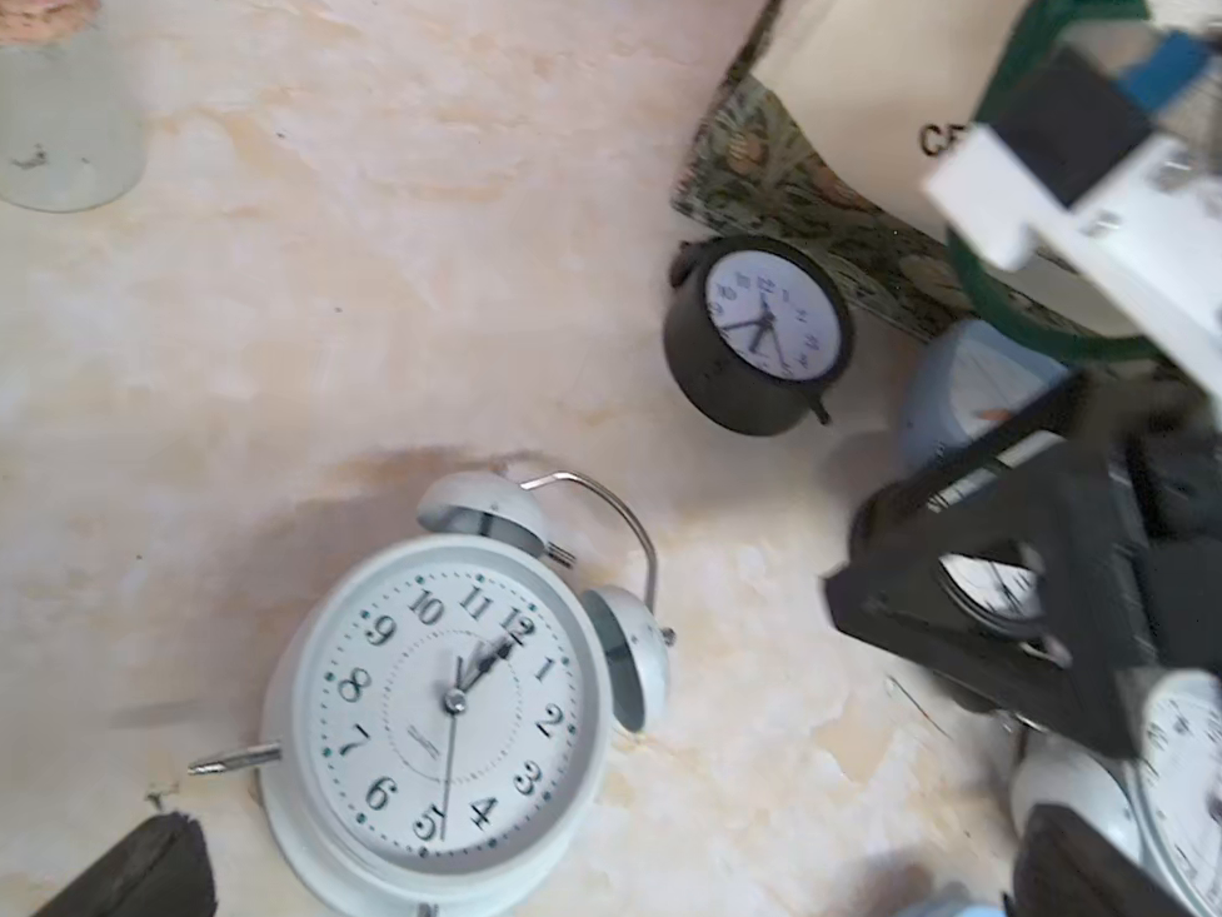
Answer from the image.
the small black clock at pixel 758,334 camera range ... 40.1 centimetres
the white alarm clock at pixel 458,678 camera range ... 27.1 centimetres
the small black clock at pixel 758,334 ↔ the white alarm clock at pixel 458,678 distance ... 21.0 centimetres
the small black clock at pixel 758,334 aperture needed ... 9.3 centimetres
